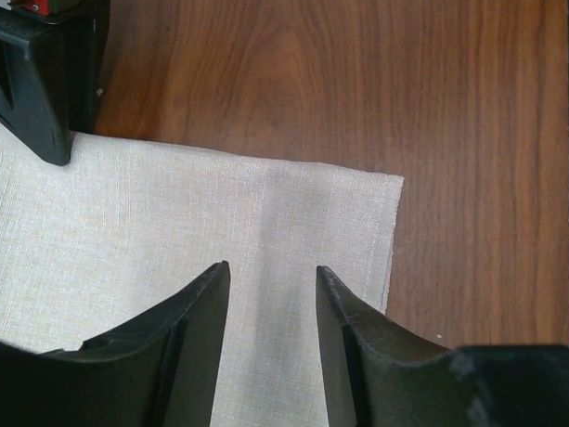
**The spot at x=565, y=146 vs the spot at x=26, y=58: is the first one farther from the camera?**
Yes.

**Let me know the depth of the spot at x=23, y=306. (in m) Tell me briefly.**
0.22 m, roughly.

**Is it more than 0.5 m from the camera to the spot at x=284, y=104?**
No.

**Quick one: depth of the spot at x=470, y=190? (in m) Answer in a sentence.**
I'd say 0.20 m.

